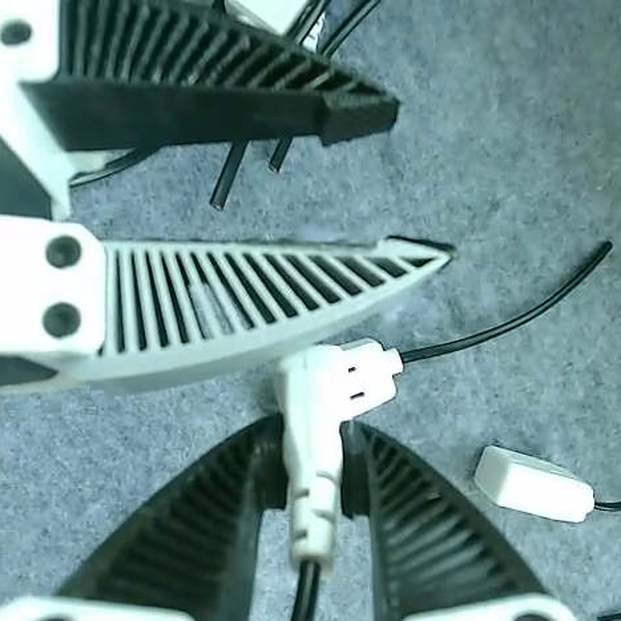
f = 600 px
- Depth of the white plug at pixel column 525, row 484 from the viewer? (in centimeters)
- 27.6 centimeters.
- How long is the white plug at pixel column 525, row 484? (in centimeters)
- 5.6 centimeters.
